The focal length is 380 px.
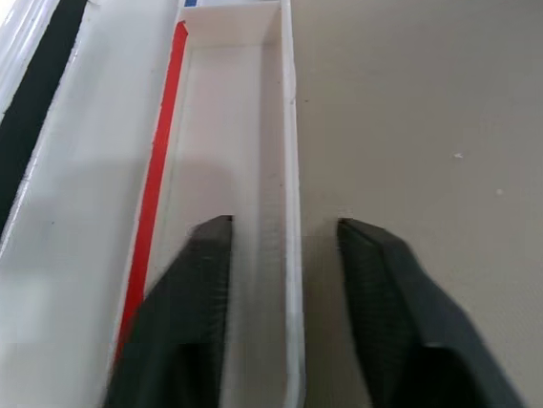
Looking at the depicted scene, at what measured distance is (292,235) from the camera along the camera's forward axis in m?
0.093

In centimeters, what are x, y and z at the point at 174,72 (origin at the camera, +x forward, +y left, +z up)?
(13.0, 3.4, 4.6)

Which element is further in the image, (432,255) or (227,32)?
(227,32)

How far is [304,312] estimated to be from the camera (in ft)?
0.287

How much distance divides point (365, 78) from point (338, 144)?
2.9 cm

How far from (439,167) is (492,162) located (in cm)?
1.6

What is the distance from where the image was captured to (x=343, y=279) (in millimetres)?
91

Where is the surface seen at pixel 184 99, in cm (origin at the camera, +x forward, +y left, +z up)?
(12.9, 3.0, 3.6)

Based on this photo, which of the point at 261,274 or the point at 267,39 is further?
the point at 267,39

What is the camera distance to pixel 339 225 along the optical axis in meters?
0.102

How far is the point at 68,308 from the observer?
0.317 ft

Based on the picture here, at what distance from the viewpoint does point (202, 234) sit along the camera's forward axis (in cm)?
8.5

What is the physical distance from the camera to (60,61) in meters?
0.127

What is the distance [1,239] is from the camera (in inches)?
4.05

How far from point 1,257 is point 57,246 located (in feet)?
0.052

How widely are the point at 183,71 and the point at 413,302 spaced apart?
0.364 feet

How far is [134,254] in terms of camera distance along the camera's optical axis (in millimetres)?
100

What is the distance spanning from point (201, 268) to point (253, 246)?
0.108 ft

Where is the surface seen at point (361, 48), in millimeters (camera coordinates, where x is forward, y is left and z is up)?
(131, -31, 54)

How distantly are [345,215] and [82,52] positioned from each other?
0.114 meters
